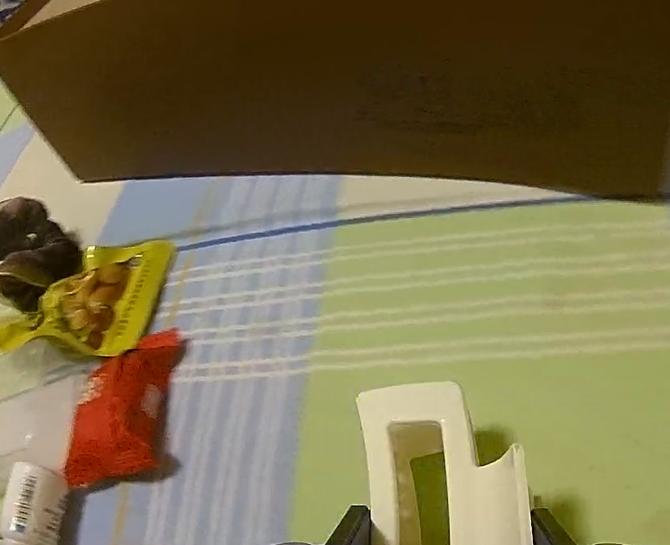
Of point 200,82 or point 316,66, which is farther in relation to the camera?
point 200,82

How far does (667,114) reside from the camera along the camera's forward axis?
0.632 feet

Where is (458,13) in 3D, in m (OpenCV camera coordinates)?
(0.038, -0.091, 0.193)

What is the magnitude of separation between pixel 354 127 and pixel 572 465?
16.5 centimetres

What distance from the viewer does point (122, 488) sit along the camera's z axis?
0.227 m

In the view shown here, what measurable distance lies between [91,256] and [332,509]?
0.626ft

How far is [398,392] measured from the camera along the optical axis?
15.3 cm

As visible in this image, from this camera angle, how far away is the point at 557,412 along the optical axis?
189 mm

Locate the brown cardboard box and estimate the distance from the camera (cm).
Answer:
(370,62), 22.5 cm

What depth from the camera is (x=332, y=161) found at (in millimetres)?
284

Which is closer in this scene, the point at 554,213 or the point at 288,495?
the point at 288,495

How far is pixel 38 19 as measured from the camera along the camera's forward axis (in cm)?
31.5

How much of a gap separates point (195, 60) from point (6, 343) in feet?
0.534

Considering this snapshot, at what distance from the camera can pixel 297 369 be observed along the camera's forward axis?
234 mm

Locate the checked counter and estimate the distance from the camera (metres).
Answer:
(532, 320), 0.214 metres

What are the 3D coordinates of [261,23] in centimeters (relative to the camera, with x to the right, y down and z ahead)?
(-3.2, -9.8, 22.3)

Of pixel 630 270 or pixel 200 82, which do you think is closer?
pixel 630 270

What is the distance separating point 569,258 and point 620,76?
76mm

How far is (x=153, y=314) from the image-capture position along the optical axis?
28.1cm
